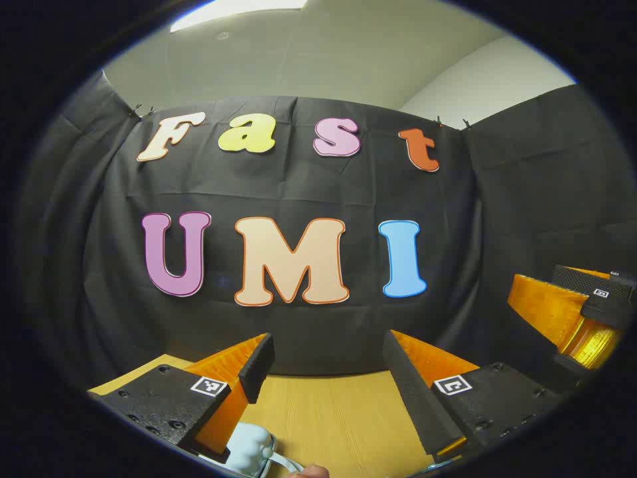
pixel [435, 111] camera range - 125.9cm
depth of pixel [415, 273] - 63.8cm
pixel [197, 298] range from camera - 57.3cm
